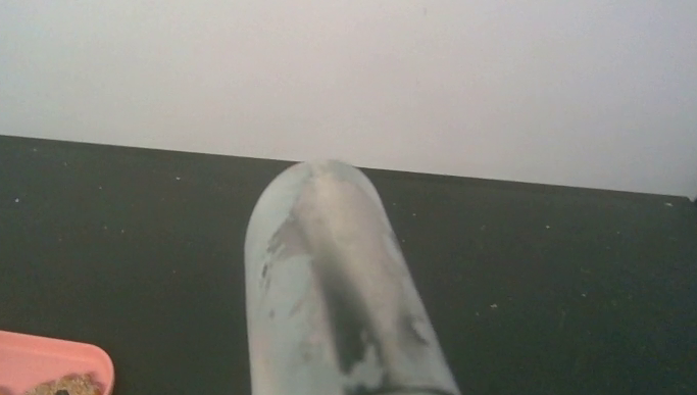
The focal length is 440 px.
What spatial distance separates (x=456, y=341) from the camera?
0.378m

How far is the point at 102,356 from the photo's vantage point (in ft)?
1.073

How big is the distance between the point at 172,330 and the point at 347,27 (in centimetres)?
33.3

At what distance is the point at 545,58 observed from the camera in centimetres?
46.6

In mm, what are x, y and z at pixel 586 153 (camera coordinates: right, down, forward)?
(282, -52, 539)

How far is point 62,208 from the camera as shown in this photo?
1.489 feet

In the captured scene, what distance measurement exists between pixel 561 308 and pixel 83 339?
41.4 cm

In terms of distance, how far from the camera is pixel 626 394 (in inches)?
14.02

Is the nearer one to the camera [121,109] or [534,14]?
[534,14]

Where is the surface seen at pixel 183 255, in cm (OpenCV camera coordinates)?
(-16.1, 5.6, 42.1)

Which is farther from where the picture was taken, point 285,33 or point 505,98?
point 505,98

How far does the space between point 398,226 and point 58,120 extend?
1.472 feet

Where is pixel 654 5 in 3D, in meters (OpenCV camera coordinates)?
(0.289, -0.182, 0.428)

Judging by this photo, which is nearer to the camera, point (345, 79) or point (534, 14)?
point (534, 14)

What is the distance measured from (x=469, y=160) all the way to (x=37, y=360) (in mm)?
482

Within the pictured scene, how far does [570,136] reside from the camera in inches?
20.65

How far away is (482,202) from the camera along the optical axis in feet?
1.701

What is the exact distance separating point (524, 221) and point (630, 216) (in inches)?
5.11

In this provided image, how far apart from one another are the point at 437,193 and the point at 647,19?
265mm

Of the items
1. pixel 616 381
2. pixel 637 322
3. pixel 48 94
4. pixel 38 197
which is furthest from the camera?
pixel 48 94

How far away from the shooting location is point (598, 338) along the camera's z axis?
393mm

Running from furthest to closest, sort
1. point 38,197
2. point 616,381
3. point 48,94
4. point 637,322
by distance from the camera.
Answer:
point 48,94 > point 38,197 > point 637,322 > point 616,381

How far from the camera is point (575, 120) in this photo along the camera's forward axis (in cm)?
51.1
